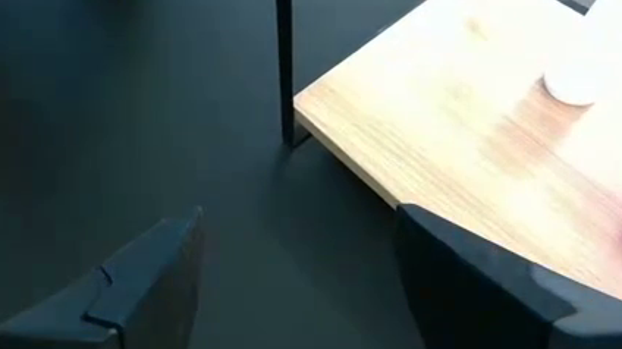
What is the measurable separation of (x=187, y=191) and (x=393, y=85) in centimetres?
15.1

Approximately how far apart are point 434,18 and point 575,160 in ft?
0.419

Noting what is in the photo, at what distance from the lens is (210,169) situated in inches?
12.77

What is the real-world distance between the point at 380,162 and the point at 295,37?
0.156 m

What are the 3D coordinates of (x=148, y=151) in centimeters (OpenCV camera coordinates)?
(-11.5, -1.6, 32.9)

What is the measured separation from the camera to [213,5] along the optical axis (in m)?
0.399

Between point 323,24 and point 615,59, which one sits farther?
point 323,24

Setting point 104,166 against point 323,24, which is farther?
point 323,24

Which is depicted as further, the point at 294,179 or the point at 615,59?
the point at 294,179

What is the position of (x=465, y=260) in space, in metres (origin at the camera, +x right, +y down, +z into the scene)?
(0.024, 0.014, 0.080)

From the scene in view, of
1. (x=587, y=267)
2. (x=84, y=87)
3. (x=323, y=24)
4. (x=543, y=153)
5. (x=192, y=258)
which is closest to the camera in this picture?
(x=192, y=258)

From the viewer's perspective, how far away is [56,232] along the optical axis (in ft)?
0.980

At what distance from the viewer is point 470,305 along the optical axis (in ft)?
0.259

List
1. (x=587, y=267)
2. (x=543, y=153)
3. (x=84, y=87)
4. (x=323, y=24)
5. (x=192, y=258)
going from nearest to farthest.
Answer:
(x=192, y=258) < (x=587, y=267) < (x=543, y=153) < (x=84, y=87) < (x=323, y=24)

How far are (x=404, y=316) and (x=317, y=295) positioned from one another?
0.050m

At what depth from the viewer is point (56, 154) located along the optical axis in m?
0.325

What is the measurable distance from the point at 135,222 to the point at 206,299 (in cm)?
7.1

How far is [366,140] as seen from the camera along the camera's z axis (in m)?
0.285

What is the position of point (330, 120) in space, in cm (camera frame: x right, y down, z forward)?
(1.1, -3.2, 29.0)

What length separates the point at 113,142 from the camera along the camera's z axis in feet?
1.087

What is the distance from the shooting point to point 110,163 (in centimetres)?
32.3

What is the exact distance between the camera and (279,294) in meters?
0.287

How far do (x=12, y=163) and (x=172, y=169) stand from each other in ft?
0.383
